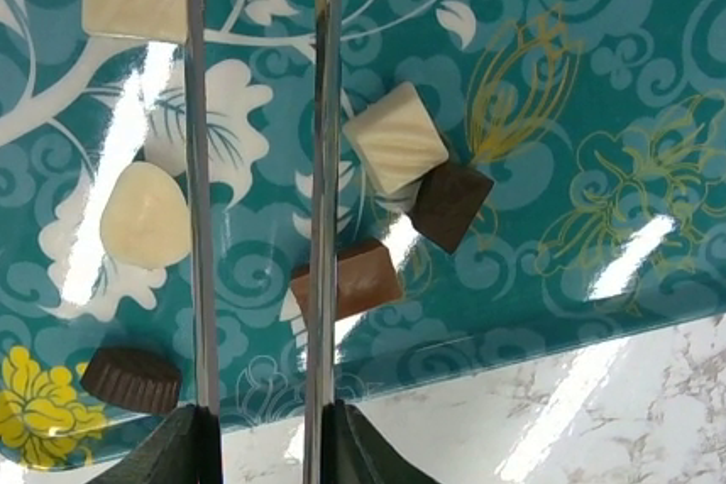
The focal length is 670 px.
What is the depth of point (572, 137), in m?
0.227
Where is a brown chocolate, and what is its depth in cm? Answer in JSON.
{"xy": [131, 378], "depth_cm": 23.8}
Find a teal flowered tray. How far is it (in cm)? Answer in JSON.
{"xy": [611, 71], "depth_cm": 21.8}
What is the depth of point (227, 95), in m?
0.217
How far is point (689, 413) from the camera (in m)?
0.283
